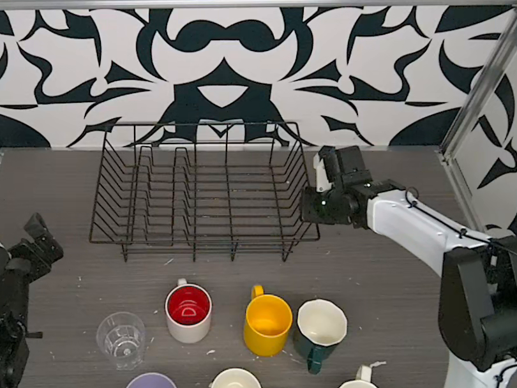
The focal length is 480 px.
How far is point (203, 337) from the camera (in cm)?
90.9
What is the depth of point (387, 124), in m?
1.223
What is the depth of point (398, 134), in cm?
124.9
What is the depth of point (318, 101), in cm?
117.0
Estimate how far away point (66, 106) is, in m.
1.188
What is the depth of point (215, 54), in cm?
107.9
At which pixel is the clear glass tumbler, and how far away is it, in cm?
(120, 338), 91.0 cm
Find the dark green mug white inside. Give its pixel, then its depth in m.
(323, 322), 0.854 m
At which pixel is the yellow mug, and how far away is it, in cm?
(268, 320), 91.4 cm
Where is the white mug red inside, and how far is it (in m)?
(187, 307), 0.937 m
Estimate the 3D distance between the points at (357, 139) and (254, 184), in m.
0.329
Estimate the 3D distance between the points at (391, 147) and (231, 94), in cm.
46.0
